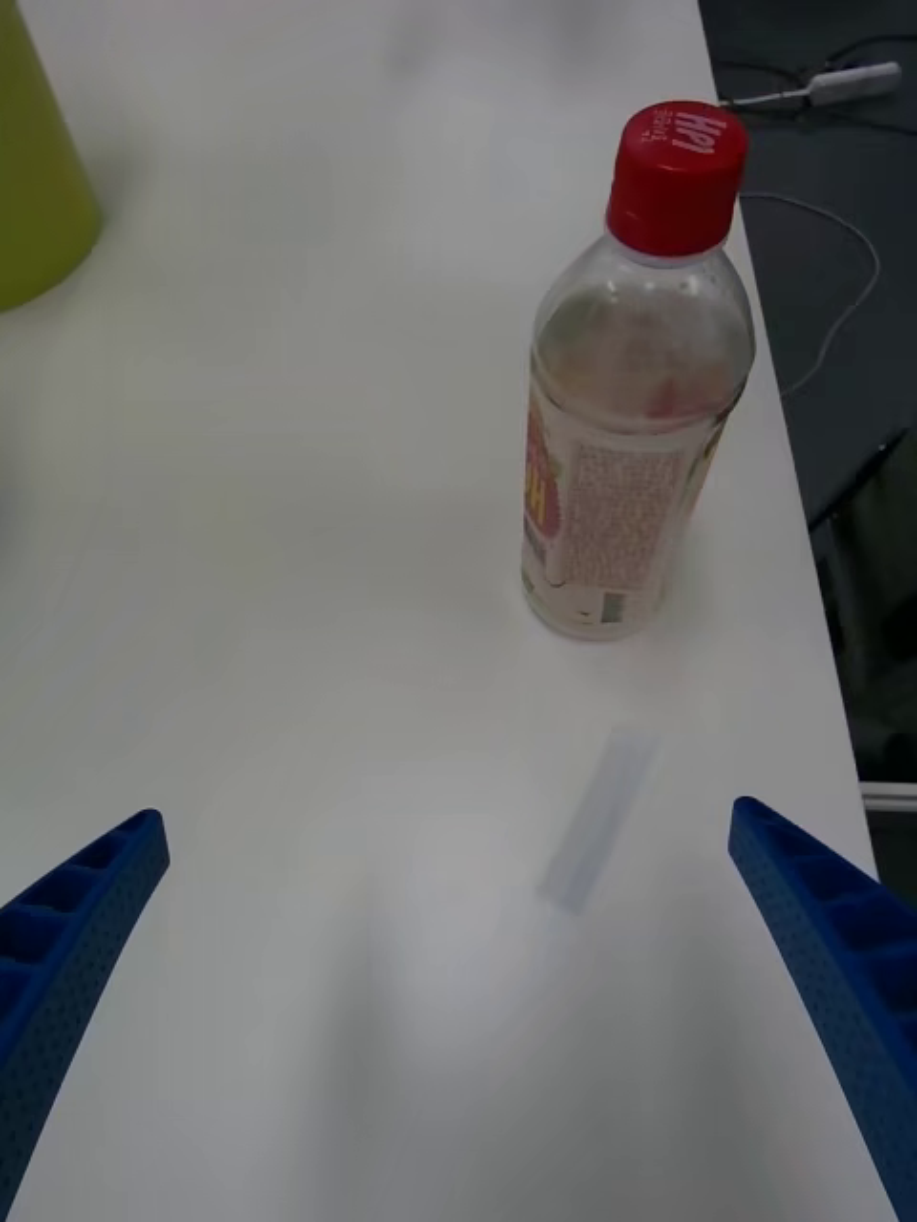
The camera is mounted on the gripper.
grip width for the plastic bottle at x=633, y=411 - 6 centimetres.
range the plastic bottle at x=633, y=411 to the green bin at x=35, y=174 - 42 centimetres.
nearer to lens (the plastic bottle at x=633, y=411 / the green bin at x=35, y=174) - The plastic bottle.
